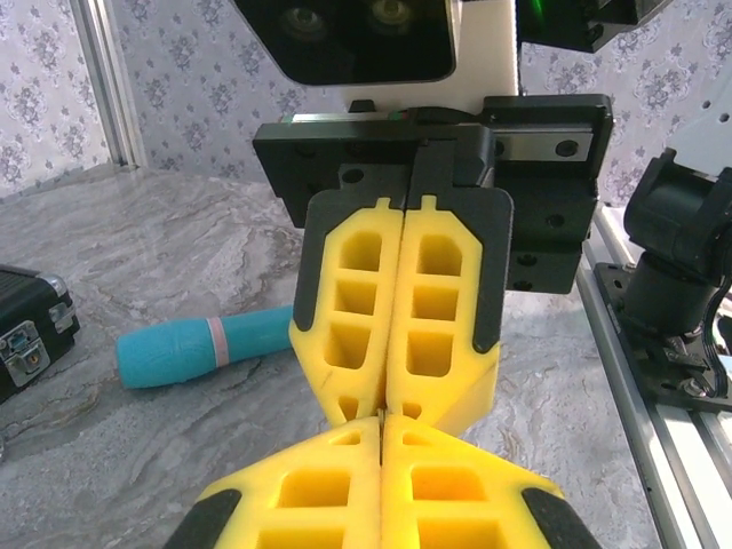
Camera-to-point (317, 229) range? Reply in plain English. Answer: Point (317, 229) sits about 11.7 centimetres away.
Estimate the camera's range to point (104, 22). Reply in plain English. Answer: The camera is 68.4 centimetres from point (104, 22).
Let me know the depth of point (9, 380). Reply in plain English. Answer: It's about 29.5 centimetres away.
